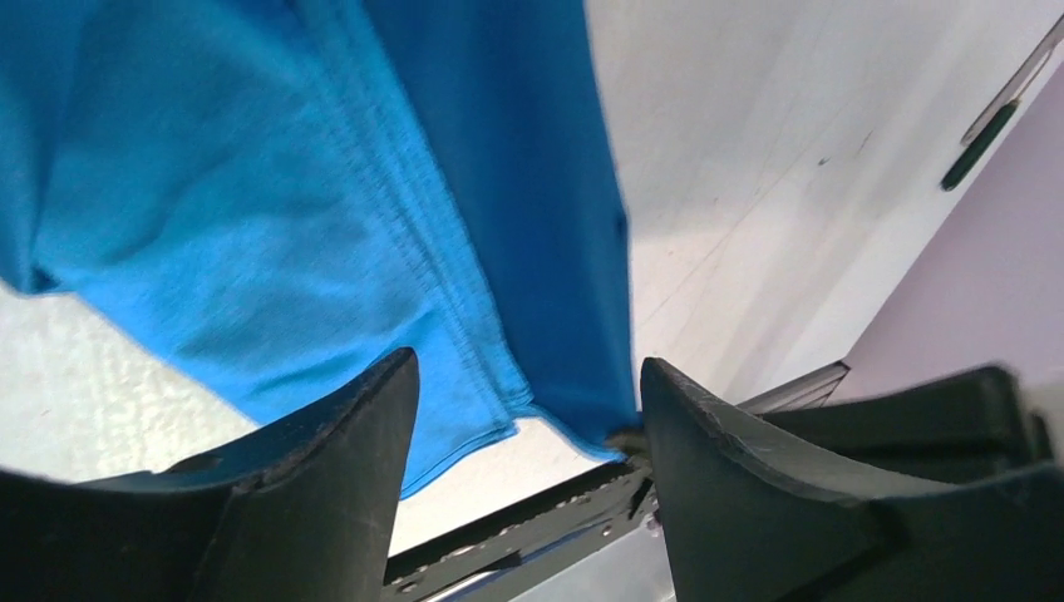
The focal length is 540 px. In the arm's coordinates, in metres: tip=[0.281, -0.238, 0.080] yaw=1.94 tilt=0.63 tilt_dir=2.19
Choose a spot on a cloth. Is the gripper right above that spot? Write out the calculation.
Cloth: at (227, 200)
Where the gripper would land: (424, 255)
Offset right in the picture ≈ -0.050 m
Offset up in the picture ≈ 0.038 m
Picture right, in the arm's axes = (cos(yaw), sin(yaw)) = (cos(1.94), sin(1.94)) = (-0.361, 0.933)
Picture up, in the arm's axes = (-sin(yaw), cos(yaw)) = (-0.933, -0.361)
Move = offset right × picture right + offset up × picture up = -0.050 × (-0.361, 0.933) + 0.038 × (-0.933, -0.361) = (-0.017, -0.060) m
Target = tip + move = (0.281, -0.238) + (-0.017, -0.060) = (0.264, -0.298) m
Distance to move = √((-0.017)² + (-0.060)²) = 0.062 m
Lined up (within 0.02 m)? 0.062 ≥ 0.02, so no
